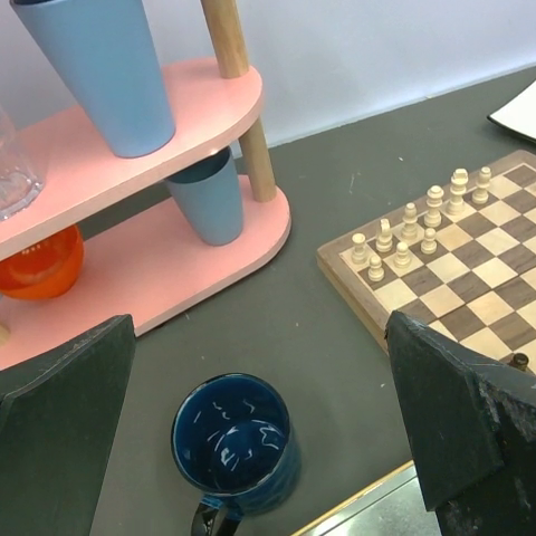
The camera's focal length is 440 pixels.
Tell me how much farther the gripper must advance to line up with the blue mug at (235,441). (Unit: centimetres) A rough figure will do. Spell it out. five centimetres
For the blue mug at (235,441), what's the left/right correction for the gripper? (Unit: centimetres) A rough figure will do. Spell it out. two centimetres to the left
